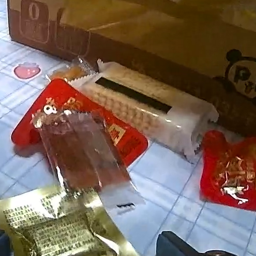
1. Tell me how long the white cracker pack at (147, 111) is, end to end.
(a) 7 inches
(b) 4 inches
b
2. which one closer to camera, the small orange snack at (71, 71) or the white cracker pack at (147, 111)?
(a) the white cracker pack
(b) the small orange snack
a
3. In three-dimensional space, how far apart are the white cracker pack at (147, 111) and the small orange snack at (71, 71) in inches? No need to be exact.
3 inches.
